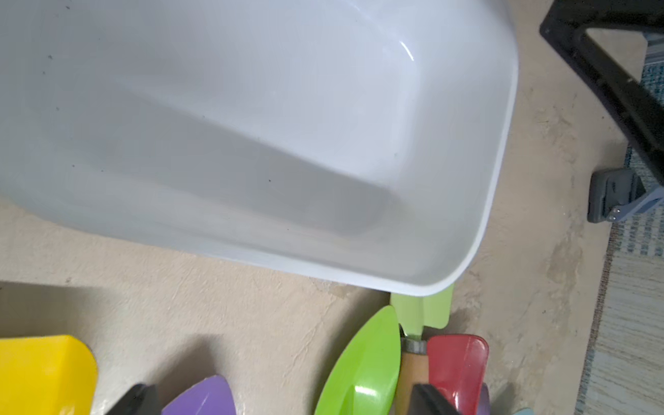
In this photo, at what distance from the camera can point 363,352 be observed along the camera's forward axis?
0.24 m

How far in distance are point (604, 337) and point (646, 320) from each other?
5.2 cm

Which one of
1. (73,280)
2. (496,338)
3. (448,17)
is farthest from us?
(496,338)

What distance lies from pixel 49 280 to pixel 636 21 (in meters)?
0.24

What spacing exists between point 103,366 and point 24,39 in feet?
0.45

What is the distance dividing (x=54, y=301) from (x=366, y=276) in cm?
13.7

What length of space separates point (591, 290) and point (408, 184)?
1.253ft

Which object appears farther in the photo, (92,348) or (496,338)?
(496,338)

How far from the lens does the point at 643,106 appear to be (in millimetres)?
145

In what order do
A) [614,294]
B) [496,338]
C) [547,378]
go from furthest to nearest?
[614,294], [547,378], [496,338]

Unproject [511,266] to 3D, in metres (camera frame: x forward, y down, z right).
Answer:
(0.365, 0.055, 0.173)

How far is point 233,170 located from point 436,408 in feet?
0.44

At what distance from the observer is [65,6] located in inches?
4.92

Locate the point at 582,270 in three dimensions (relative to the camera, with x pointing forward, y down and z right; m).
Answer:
(0.466, 0.073, 0.302)

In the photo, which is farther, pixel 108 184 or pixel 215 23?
pixel 215 23

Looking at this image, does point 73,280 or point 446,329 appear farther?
point 446,329

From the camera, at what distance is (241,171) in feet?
0.58

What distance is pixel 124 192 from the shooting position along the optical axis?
0.470ft

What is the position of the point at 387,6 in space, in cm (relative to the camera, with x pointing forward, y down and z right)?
(21.2, -11.3, 3.1)

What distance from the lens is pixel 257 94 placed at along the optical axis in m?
0.18

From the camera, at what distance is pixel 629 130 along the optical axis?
0.15 metres

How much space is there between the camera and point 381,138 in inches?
9.27

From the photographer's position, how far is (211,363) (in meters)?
0.18
